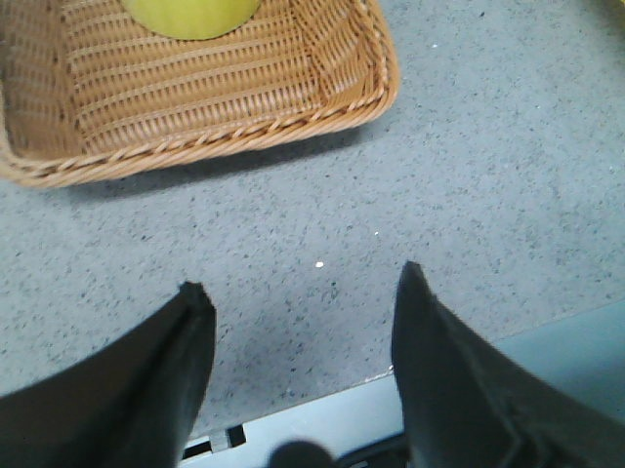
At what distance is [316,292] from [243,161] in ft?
0.350

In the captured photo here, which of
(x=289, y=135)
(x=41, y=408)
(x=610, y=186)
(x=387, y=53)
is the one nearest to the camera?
(x=41, y=408)

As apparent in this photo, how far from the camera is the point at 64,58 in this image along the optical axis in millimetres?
343

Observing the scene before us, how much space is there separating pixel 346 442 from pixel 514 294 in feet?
0.471

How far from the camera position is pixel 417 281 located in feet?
0.378

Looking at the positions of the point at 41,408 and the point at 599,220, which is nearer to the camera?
the point at 41,408

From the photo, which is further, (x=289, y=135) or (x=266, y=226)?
(x=266, y=226)

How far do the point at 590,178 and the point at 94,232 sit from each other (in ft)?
1.145

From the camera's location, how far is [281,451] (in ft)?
0.908

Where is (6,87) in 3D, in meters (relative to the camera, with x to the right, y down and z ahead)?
(-0.179, -0.073, 0.281)

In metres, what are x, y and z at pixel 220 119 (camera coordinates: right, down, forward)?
(-0.065, -0.065, 0.335)

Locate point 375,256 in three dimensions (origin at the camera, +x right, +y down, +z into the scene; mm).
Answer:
(42, 30, 322)

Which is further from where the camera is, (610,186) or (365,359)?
(610,186)

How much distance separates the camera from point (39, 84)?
1.014ft

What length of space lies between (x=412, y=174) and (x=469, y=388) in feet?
0.895

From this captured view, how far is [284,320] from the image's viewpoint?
30.4cm

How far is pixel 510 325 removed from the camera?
0.311 meters

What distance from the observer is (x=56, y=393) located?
6.9 cm

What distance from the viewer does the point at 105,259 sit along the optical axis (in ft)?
1.021

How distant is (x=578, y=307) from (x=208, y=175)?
10.37 inches

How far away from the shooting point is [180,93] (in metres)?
0.341

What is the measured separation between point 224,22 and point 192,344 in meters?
0.299

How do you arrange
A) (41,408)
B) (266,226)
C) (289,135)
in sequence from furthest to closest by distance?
1. (266,226)
2. (289,135)
3. (41,408)
